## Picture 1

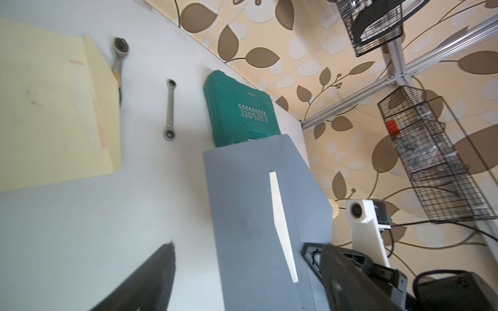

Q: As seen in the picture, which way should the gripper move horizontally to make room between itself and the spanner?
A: right
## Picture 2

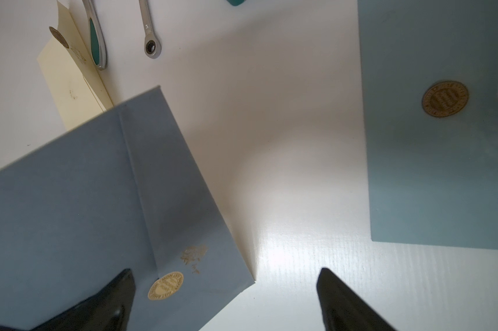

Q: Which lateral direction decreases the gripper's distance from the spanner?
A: left
